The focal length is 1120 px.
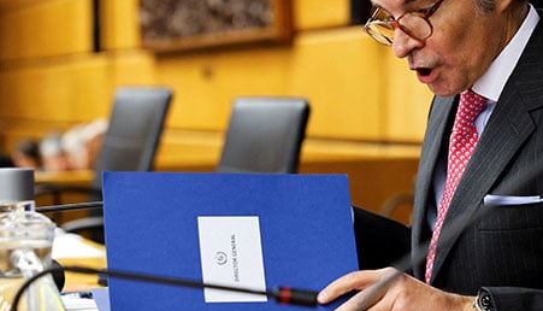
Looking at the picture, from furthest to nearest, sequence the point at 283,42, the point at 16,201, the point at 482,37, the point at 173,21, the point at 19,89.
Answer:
the point at 19,89, the point at 173,21, the point at 283,42, the point at 482,37, the point at 16,201

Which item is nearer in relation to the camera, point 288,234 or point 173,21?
point 288,234

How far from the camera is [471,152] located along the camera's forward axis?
6.22 feet

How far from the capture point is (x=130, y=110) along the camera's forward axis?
167 inches

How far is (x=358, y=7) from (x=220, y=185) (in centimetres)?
372

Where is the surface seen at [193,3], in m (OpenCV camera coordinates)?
(-0.47, -0.92, 6.79)

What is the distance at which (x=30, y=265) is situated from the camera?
135 cm

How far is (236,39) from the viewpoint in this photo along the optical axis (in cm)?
626

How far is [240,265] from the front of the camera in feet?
4.85

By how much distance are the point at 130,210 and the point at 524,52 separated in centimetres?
72

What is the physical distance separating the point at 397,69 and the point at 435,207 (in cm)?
302

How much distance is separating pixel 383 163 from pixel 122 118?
1.26 metres

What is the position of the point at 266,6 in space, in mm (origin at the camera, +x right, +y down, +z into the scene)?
(-26, -790, 5945)

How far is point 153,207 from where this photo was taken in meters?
1.50

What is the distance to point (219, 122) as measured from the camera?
668cm

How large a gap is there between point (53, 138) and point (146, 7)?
120cm

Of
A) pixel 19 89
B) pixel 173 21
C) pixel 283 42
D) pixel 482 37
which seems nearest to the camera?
pixel 482 37

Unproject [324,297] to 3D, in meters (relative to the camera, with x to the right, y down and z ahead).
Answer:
(0.07, 0.19, 1.47)

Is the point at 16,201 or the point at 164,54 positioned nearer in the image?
the point at 16,201

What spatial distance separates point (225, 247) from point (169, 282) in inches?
10.1

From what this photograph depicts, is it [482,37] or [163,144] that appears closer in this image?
[482,37]

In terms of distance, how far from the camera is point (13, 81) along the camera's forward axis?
11184mm

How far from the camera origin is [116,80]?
8.34 meters
